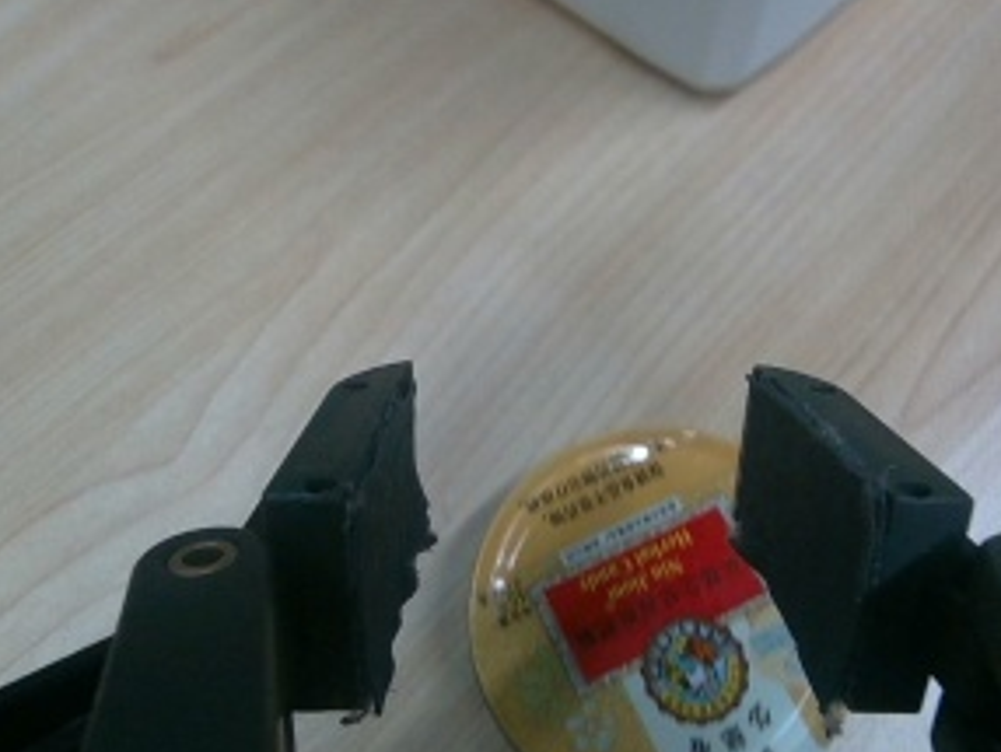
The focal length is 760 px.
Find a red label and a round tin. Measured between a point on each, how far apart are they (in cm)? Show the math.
Red label: pixel (677, 578), depth ~ 13.6 cm
Round tin: pixel (638, 662), depth ~ 13.1 cm
Offset in the image plane ~ 1.5 cm
Depth offset = 13.6 - 13.1 = 0.5 cm
Straight-line distance = sqrt(offset in the image plane**2 + depth offset**2) = sqrt(1.5**2 + 0.5**2) = 1.6 cm
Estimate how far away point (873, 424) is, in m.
0.087
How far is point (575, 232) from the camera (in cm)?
19.4
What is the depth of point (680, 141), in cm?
20.2
